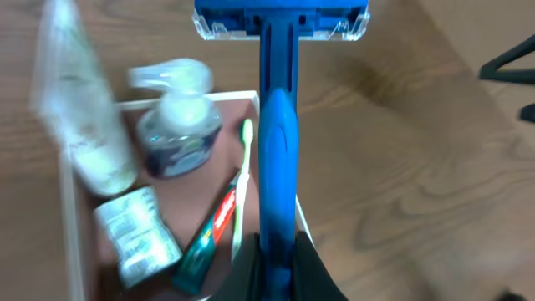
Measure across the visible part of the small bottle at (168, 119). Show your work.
Actual span ≈ 7.5 cm
Edge pixels: (137, 126), (217, 109)
Apparent span = √((217 - 137)² + (126 - 109)²) = 82 px
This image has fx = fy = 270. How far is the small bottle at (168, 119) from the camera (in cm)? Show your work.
Distance = focal length · actual span / apparent span = 270 · 7.5 / 82 = 24.7 cm
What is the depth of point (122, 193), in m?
0.289
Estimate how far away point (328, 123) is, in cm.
45.6
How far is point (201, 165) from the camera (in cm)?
35.0
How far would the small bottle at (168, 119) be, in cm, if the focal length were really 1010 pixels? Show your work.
Distance = focal length · actual span / apparent span = 1010 · 7.5 / 82 = 92.4 cm
